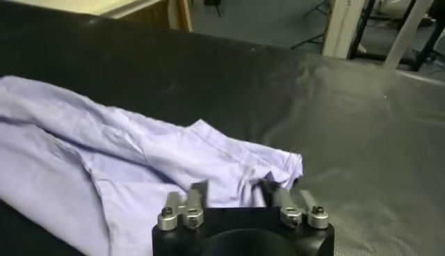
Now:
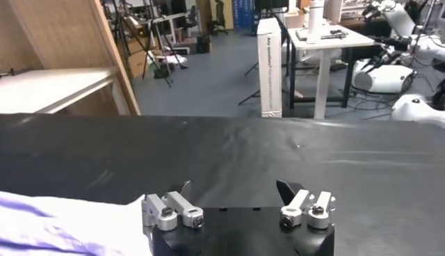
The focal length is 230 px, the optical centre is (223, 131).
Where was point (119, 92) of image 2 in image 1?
[174, 11]
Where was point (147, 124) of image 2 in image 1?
[214, 45]
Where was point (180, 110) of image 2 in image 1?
hidden
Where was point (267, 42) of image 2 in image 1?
out of view
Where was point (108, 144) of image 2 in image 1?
[174, 57]
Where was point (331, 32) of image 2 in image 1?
out of view
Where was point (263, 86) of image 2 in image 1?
[332, 29]
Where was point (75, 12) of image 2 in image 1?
out of view
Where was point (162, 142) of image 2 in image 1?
[230, 65]
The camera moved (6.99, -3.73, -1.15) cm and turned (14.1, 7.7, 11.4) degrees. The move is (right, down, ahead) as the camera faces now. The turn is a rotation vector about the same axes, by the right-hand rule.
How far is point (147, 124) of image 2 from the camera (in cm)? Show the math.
In image 1: (214, 45)
Lens distortion: small
With the camera's turn undone = (214, 45) rotated by (-14.1, -7.7, -11.4) degrees = (173, 110)
Parallax in x = 173 - 147 = 26 px
Pixels from centre = 173 - 223 = -50 px
Depth = (focal length * move right - pixels from centre * move ahead) / parallax = (230 * 6.99 - (-50) * (-1.15)) / 26 = (1607.7 - 57.5) / 26 = 1550.2 / 26 = 59.6 cm
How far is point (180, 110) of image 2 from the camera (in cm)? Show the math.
In image 1: hidden, so can't triangulate
Depth ~ 259.6 cm
